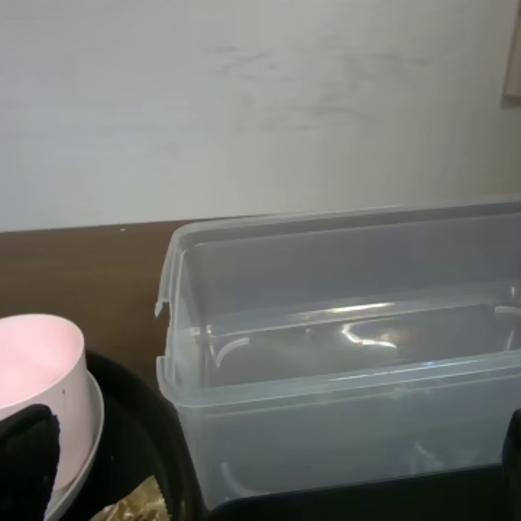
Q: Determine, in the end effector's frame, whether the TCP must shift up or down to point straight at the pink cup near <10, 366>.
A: Down.
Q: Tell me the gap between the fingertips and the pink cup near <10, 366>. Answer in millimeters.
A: About 238 millimeters.
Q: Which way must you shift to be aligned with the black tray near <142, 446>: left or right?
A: Left.
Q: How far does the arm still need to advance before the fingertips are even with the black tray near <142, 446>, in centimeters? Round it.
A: About 15 centimeters.
